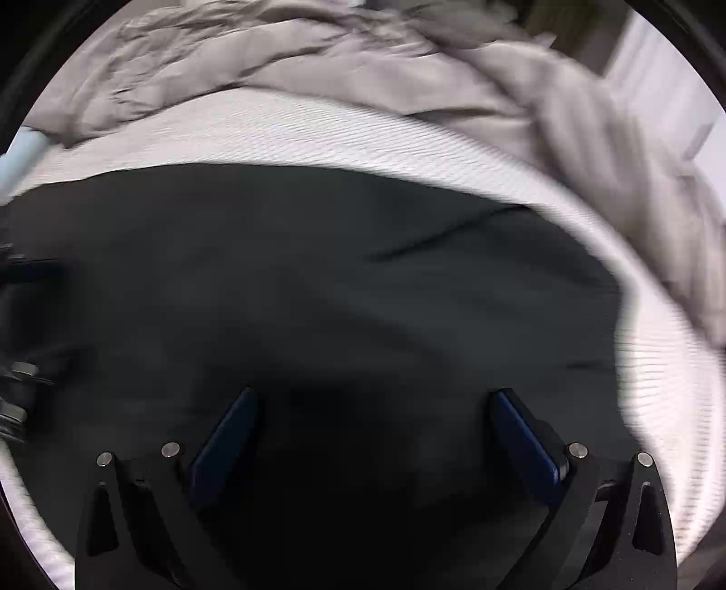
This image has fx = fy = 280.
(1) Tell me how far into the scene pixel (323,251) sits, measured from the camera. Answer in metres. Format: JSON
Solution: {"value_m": 0.136}
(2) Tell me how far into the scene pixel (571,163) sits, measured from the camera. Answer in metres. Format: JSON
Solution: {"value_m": 0.282}
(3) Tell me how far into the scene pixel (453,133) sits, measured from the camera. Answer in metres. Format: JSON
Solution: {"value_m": 0.319}
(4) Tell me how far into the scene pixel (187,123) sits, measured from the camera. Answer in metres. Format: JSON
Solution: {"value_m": 0.242}
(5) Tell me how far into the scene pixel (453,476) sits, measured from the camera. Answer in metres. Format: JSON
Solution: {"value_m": 0.104}
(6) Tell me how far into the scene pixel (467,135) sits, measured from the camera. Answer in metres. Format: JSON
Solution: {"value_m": 0.328}
